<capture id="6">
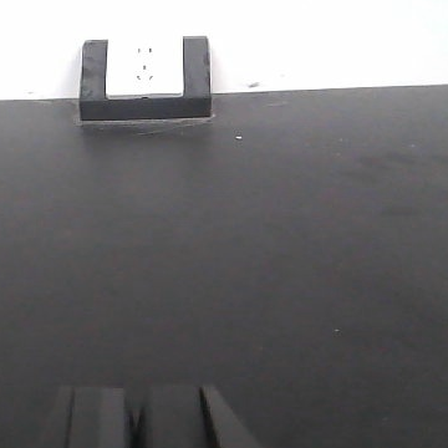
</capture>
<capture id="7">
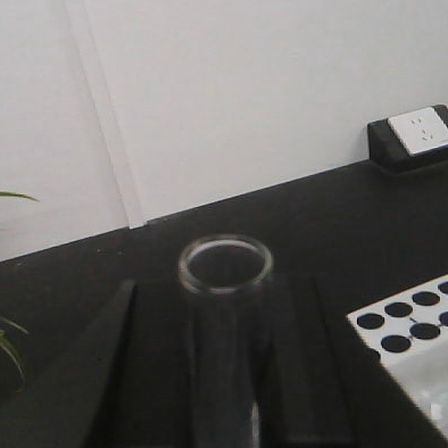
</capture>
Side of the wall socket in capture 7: right.
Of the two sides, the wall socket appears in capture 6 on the left.
